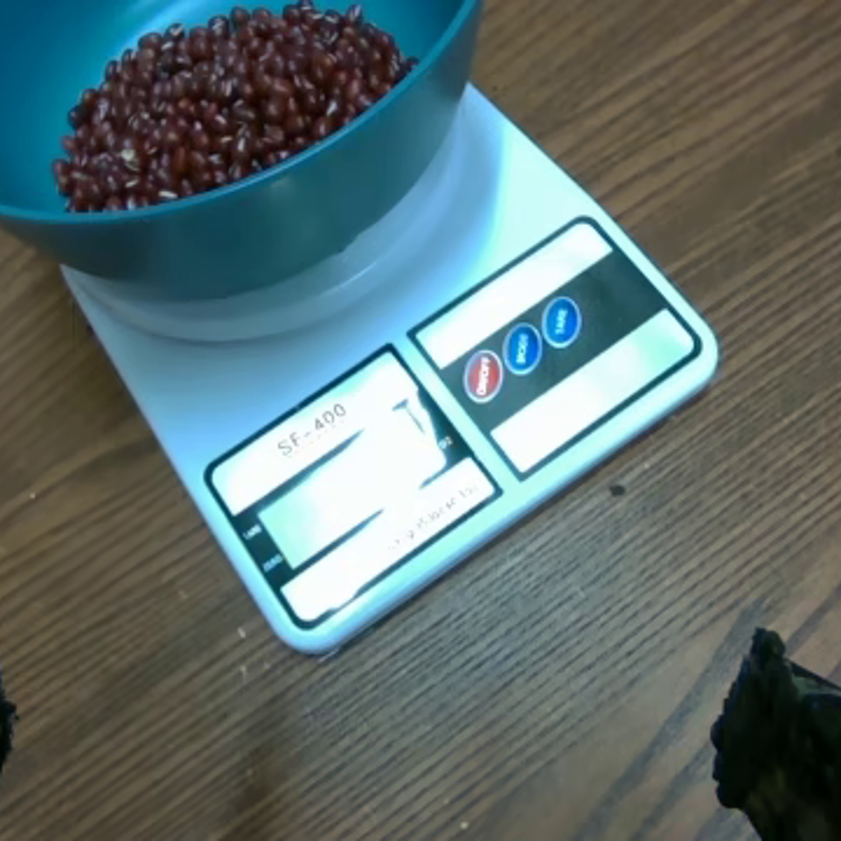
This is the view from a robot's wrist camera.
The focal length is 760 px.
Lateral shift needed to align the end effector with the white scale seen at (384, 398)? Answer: 0.2 cm to the right
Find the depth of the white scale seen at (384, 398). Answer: Approx. 22.3 cm
